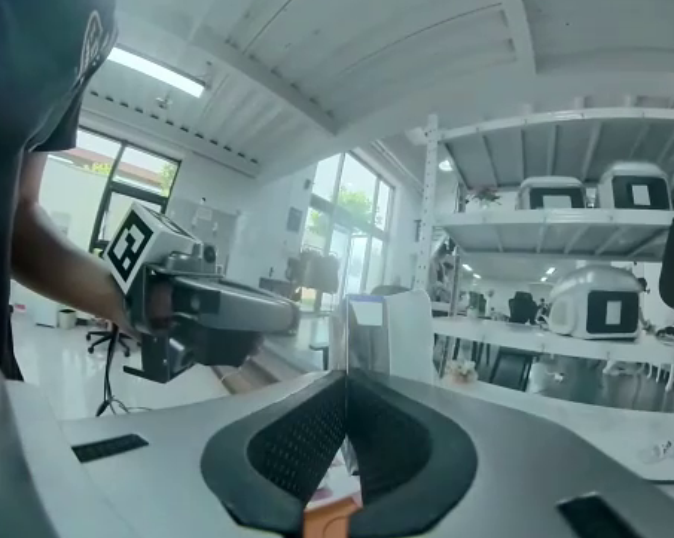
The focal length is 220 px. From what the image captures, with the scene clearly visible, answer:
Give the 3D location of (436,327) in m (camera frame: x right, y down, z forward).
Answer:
(0.368, 0.223, 0.780)

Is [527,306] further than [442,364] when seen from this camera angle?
Yes

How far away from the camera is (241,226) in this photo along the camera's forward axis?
3180 millimetres

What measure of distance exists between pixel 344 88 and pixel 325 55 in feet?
1.215

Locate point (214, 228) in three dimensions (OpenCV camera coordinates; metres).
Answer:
(-1.618, -0.524, 2.783)

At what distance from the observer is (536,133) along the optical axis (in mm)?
628

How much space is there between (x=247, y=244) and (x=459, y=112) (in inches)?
121.23

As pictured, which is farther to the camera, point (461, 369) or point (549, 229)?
point (461, 369)

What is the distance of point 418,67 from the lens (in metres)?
1.313

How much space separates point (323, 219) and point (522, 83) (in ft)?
13.044

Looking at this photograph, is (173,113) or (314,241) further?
(314,241)

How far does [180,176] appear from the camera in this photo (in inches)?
106.32

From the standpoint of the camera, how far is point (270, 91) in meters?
1.609

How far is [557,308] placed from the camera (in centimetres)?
60.7

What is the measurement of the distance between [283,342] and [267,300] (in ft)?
9.619

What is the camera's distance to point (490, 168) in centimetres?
99.0

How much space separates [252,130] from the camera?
2471 mm

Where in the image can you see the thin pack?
(380,329)
